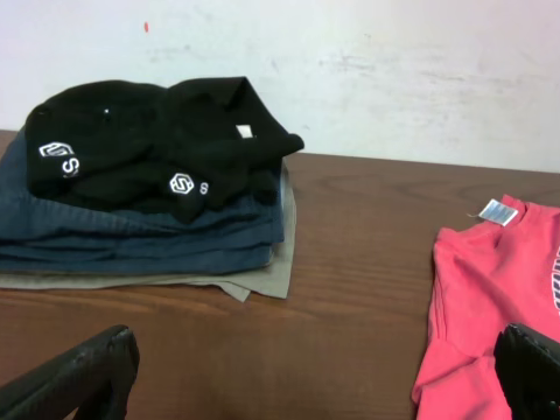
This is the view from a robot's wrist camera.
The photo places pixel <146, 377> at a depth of 272 millimetres.
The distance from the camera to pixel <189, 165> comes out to 331 millimetres.
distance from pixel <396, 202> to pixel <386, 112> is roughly 160 millimetres
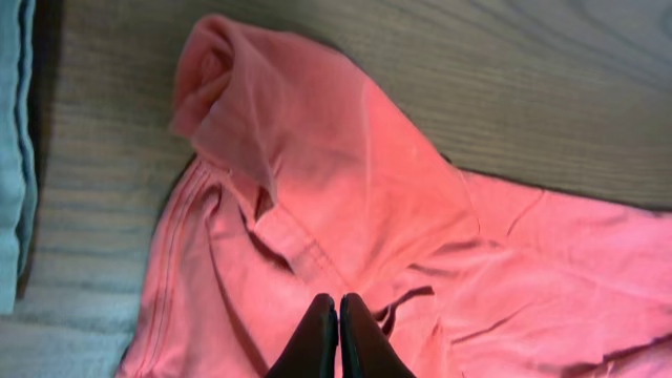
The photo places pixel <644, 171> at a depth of 334 millimetres.
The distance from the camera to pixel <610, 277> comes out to 314 millimetres.
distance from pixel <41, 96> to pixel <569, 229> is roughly 358 millimetres
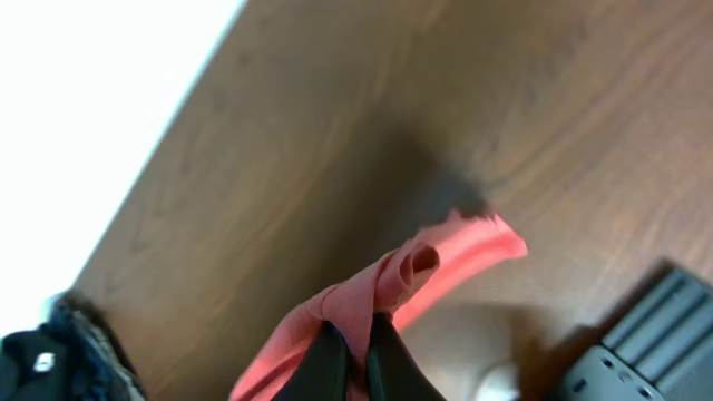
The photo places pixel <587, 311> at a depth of 383 millimetres.
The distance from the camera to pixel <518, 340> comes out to 409 millimetres.
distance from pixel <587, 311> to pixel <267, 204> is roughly 450 millimetres
